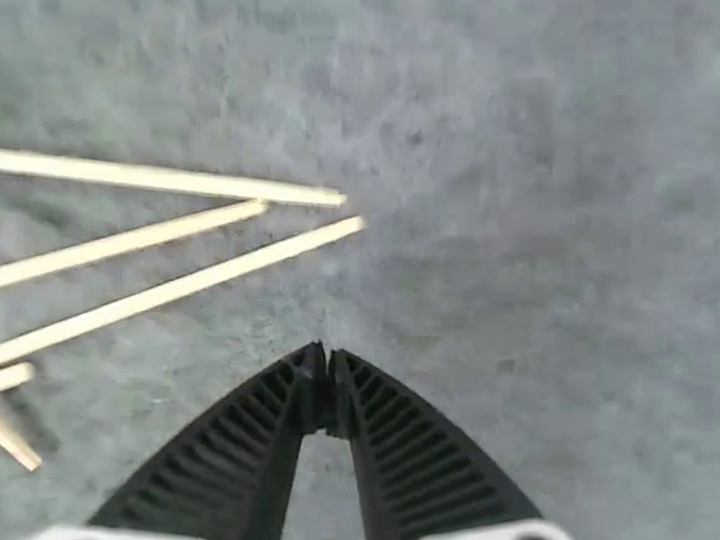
Under 0.1 m from the camera, point [42, 57]?
Answer: no
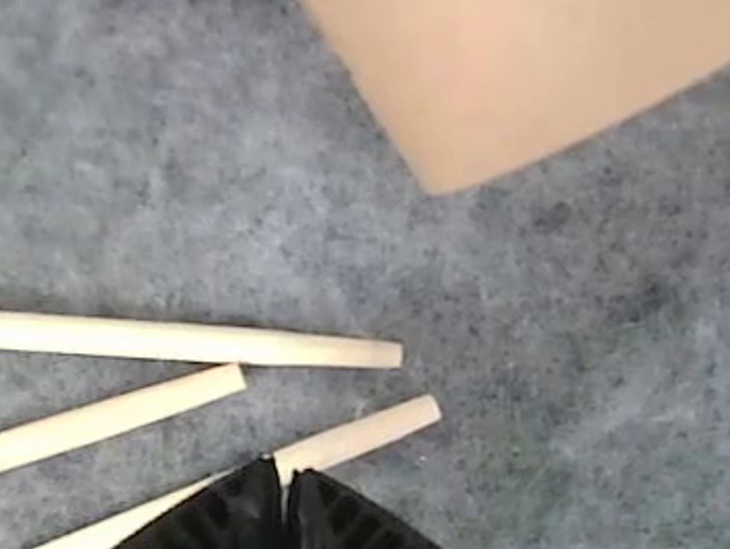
Under 0.26 m from the camera, point [52, 399]?
Answer: yes
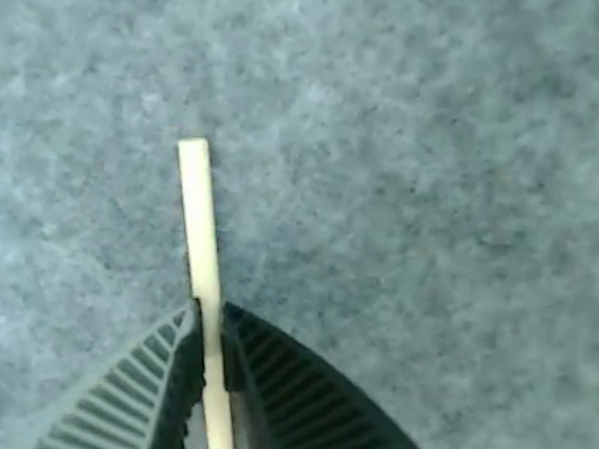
Under 0.06 m from the camera, point [471, 221]?
Answer: no
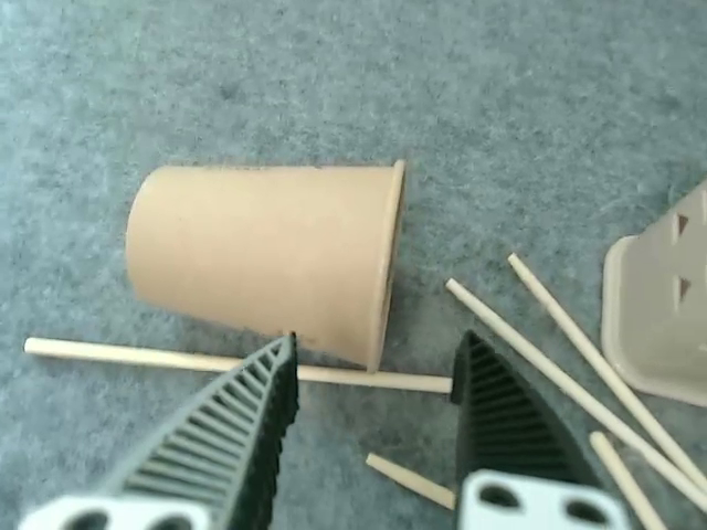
Under 0.094 m from the camera, point [478, 304]?
Answer: no
